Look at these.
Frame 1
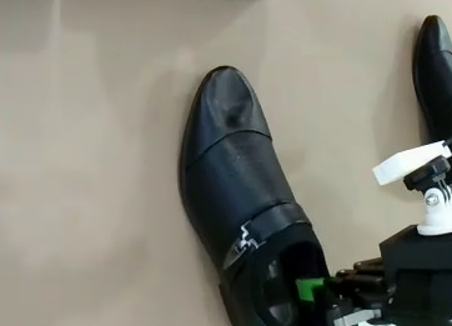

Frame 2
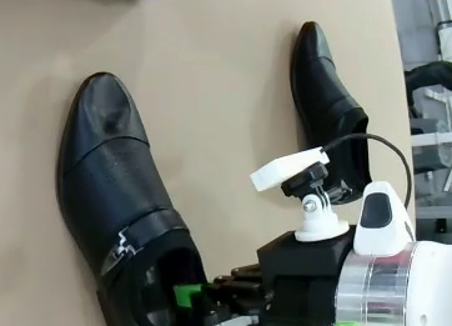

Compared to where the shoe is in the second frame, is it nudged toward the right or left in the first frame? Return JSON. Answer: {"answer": "right"}
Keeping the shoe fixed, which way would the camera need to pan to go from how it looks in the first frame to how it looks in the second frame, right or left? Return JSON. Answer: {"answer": "right"}
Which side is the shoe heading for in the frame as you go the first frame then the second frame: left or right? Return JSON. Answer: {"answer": "left"}
